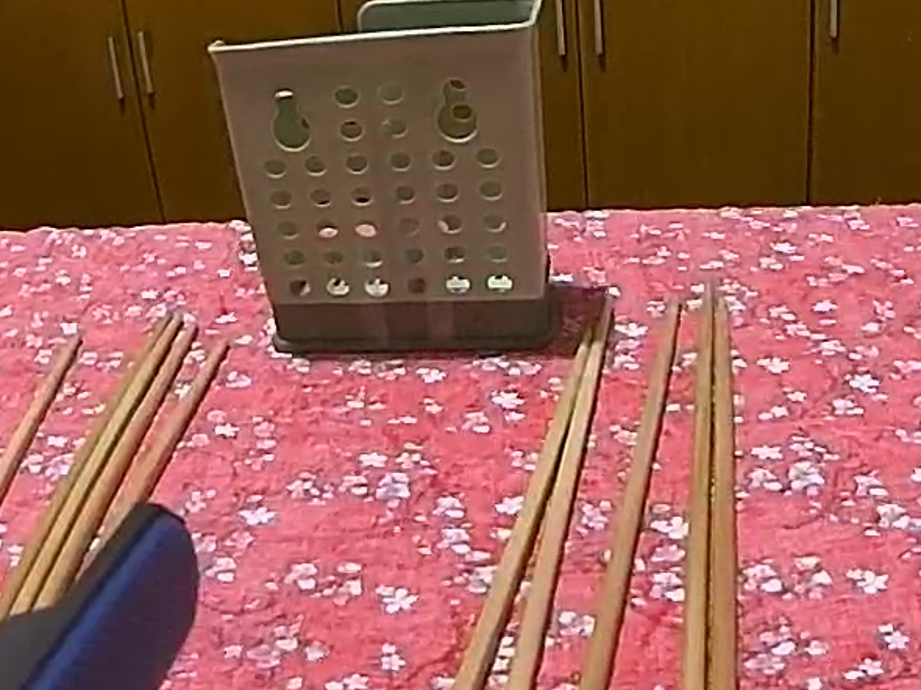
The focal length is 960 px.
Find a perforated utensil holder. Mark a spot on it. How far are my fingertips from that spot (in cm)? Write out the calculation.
Where the fingertips would meet: at (609, 509), depth: about 12.9 cm
Perforated utensil holder: at (383, 147), depth: about 37.7 cm
Forward = object depth - fingertip depth = 37.7 - 12.9 = 24.8 cm
Right of the fingertips: about -8.9 cm
Down from the fingertips: about -7.6 cm
Distance = sqrt(forward^2 + right^2 + down^2) = sqrt(24.8^2 + (-8.9)^2 + (-7.6)^2) = 27.4 cm
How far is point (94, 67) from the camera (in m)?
1.462
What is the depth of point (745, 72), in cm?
153.2
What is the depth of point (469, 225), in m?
0.395
